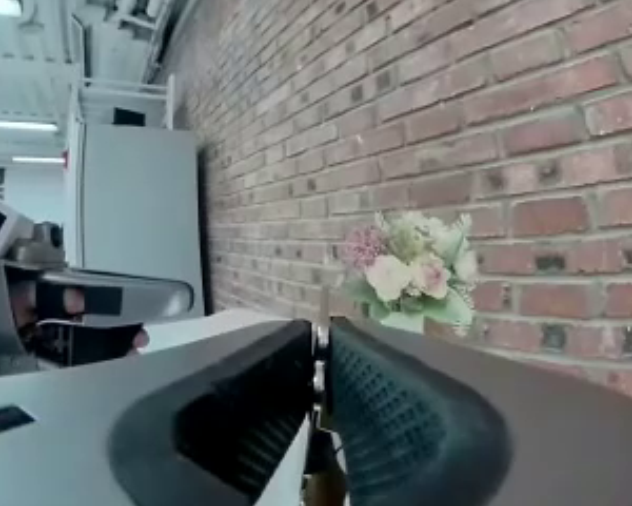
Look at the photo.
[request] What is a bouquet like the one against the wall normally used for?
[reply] It is normally used as decoration or given as a gift.
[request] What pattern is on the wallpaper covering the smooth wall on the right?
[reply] There's no wallpaper; it's a bare brick wall.
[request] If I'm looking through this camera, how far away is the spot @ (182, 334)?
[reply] around 77.4 cm
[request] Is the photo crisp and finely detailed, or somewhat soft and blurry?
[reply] Somewhat soft and blurry
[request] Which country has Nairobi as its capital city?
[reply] Kenya
